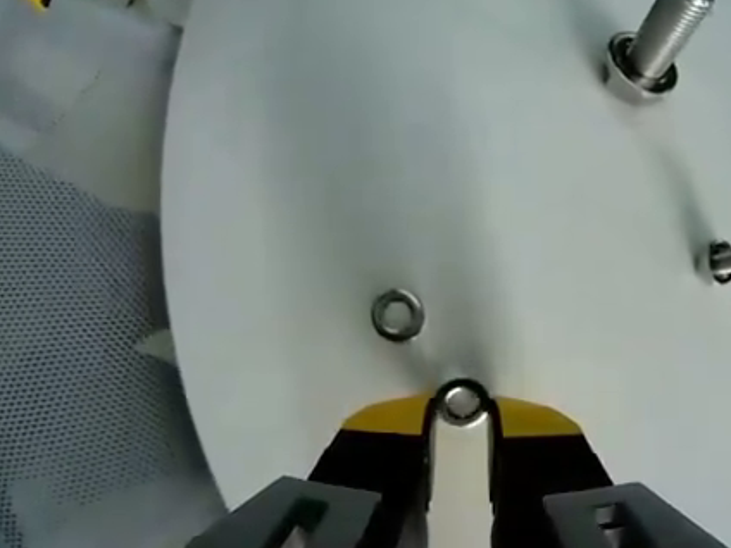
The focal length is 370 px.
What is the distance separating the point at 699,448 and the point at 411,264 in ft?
0.494

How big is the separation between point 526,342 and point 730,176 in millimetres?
127

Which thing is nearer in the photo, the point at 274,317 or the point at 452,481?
the point at 452,481

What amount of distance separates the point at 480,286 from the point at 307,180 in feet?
0.269

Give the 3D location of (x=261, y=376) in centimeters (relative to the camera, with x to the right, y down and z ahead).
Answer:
(-4.5, 4.3, 14.5)

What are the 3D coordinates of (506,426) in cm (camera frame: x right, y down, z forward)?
(3.5, 4.2, 8.6)

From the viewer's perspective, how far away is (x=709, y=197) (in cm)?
10.2

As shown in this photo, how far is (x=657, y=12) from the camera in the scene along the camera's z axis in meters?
0.071

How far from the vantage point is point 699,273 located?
102 millimetres

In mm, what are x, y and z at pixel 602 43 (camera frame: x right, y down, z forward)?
(108, -111, 121)

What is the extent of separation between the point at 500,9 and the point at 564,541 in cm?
20.4

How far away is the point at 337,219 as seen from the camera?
5.64 inches

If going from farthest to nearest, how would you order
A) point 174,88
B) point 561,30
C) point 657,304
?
point 174,88 → point 561,30 → point 657,304

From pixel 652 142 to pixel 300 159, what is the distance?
0.505 ft

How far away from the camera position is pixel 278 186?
0.152 meters

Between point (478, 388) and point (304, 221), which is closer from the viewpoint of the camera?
point (478, 388)

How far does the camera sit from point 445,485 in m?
0.122

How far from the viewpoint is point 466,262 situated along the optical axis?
128 mm

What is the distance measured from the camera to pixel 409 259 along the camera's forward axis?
134mm

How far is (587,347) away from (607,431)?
3.7 centimetres

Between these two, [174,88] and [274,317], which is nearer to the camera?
[274,317]

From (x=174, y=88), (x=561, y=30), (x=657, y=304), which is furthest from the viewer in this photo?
(x=174, y=88)

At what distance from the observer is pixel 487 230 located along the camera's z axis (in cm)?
12.8
